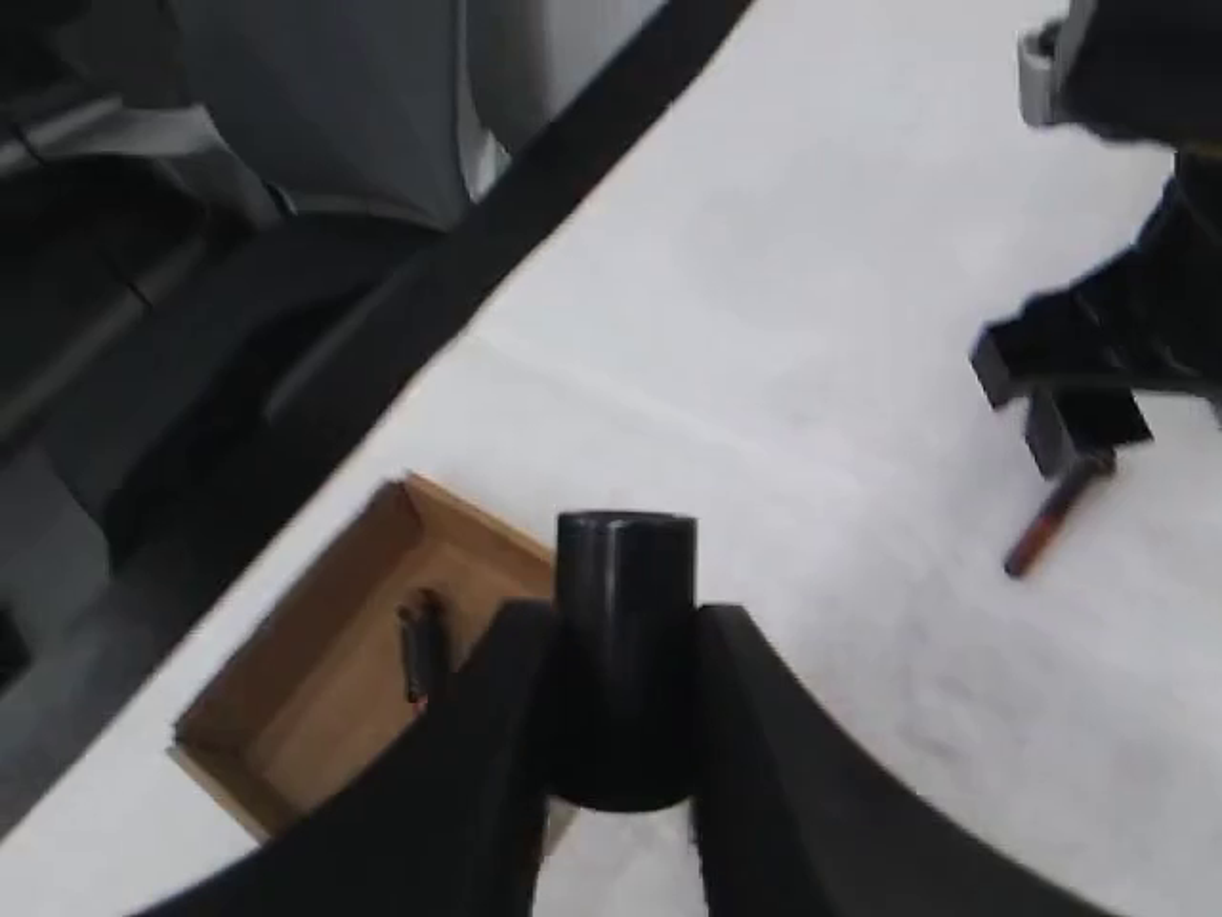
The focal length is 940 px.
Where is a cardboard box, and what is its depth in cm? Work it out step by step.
Position in the image: (302, 707)
Edge pixels: (294, 587), (405, 697)
Size in pixels = sqrt((405 - 294)^2 + (697 - 587)^2) = 156 px
Physical size ≈ 7.1 cm
Depth = focal length * physical size / size in pixels = 940 * 7.1 / 156 = 42.8 cm
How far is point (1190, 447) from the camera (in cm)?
42.2
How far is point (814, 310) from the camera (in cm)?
51.2
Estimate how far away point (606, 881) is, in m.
0.366
